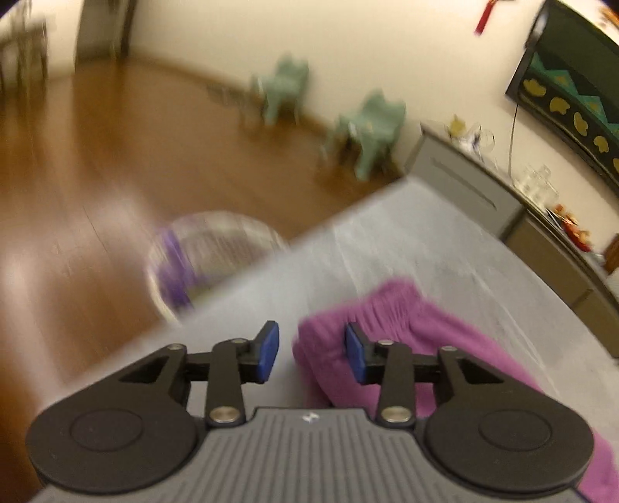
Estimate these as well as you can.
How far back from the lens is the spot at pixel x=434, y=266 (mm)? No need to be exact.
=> Approximately 341 mm
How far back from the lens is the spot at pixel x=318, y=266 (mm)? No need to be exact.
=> Approximately 272 mm
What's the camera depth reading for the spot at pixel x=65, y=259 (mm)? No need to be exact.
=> Approximately 679 mm
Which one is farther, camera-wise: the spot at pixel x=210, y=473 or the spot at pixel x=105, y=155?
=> The spot at pixel x=105, y=155
